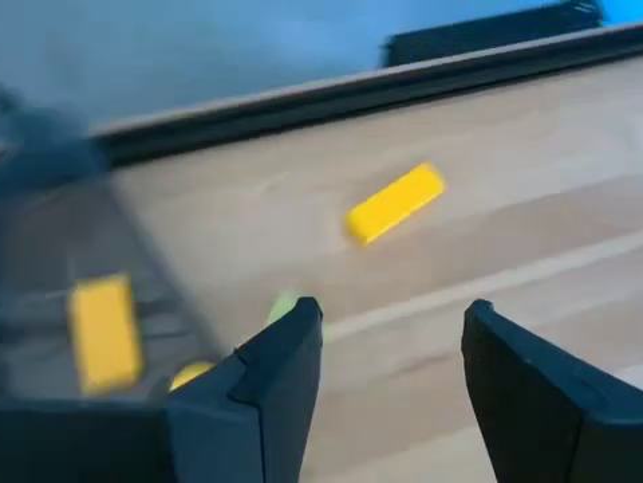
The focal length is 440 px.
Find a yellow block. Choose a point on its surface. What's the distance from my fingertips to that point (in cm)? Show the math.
Where the fingertips would meet: at (389, 322), depth: about 11.0 cm
Yellow block: at (394, 203), depth: about 31.4 cm
Ahead = object depth - fingertip depth = 31.4 - 11.0 = 20.4 cm
Right of the fingertips: about 2.3 cm
Down from the fingertips: about -5.0 cm
Distance = sqrt(ahead^2 + right^2 + down^2) = sqrt(20.4^2 + 2.3^2 + (-5.0)^2) = 21.1 cm
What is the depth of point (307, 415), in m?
0.089
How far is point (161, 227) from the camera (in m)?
0.301
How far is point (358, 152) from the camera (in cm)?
33.4
